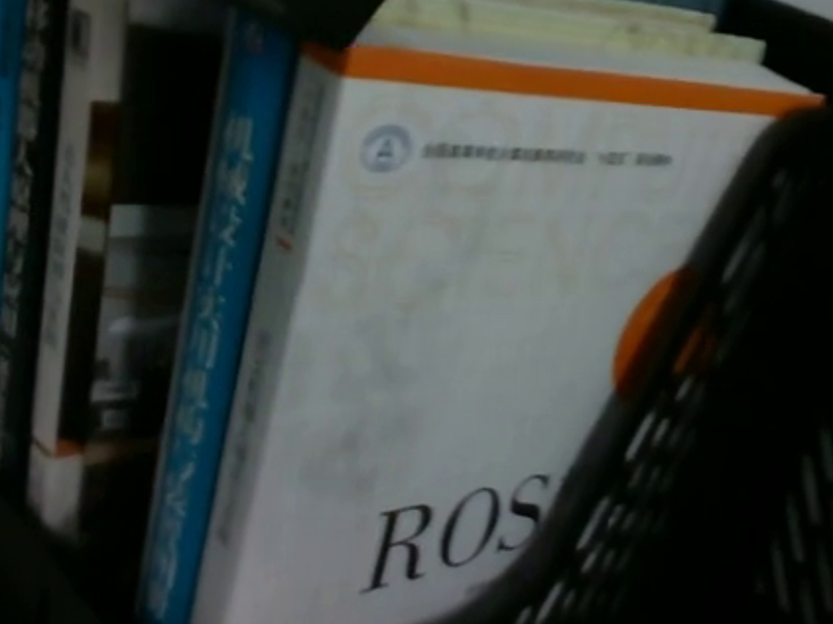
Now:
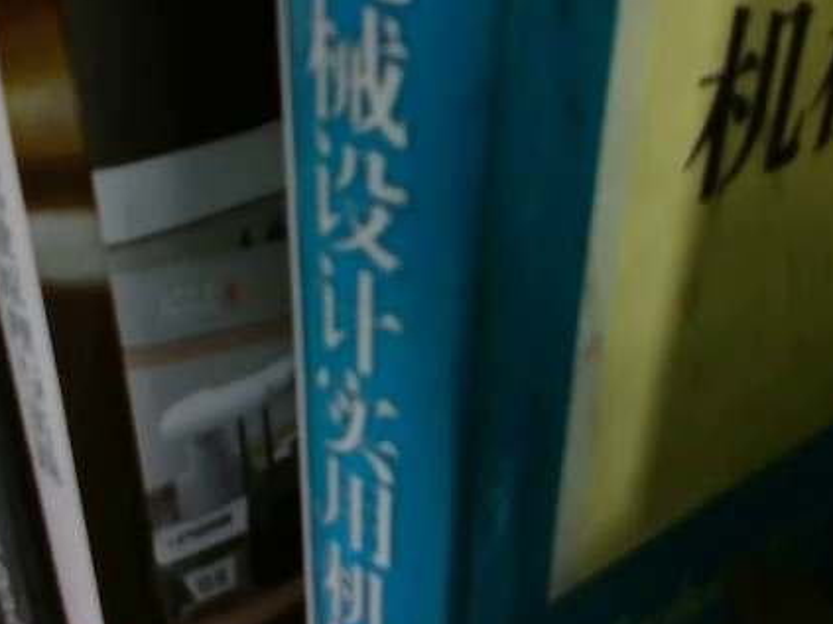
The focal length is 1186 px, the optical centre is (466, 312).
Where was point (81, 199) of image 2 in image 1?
[103, 215]
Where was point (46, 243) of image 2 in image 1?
[83, 231]
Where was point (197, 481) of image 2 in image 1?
[120, 362]
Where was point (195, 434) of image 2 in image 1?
[124, 338]
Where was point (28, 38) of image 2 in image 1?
[101, 145]
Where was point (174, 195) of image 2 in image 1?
[144, 223]
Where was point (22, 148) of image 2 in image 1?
[85, 189]
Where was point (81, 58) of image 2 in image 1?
[119, 157]
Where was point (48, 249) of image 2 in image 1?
[83, 234]
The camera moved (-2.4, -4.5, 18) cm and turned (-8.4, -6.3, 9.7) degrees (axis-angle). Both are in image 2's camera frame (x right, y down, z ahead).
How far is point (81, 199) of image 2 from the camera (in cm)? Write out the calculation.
In image 1: (103, 215)
Lens distortion: small
Corrected for the turn = (103, 215) rotated by (8.4, 6.3, -9.7) degrees = (210, 94)
Disparity in x = 210 − 81 = 129 px
Pixels from centre = 210 − 466 = -256 px
Depth = (focal length × move right − pixels from centre × move ahead) / disparity = (1186 × (-2.4) − (-256) × 18) / 129 = (-2846.4 − (-4608)) / 129 = 1761.6 / 129 = 13.7 cm
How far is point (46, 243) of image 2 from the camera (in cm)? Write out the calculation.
In image 1: (83, 231)
Lens distortion: small
Corrected for the turn = (83, 231) rotated by (8.4, 6.3, -9.7) degrees = (195, 114)
Disparity in x = 195 − 46 = 149 px
Pixels from centre = 195 − 466 = -271 px
Depth = (focal length × move right − pixels from centre × move ahead) / disparity = (1186 × (-2.4) − (-271) × 18) / 149 = (-2846.4 − (-4878)) / 149 = 2031.6 / 149 = 13.6 cm
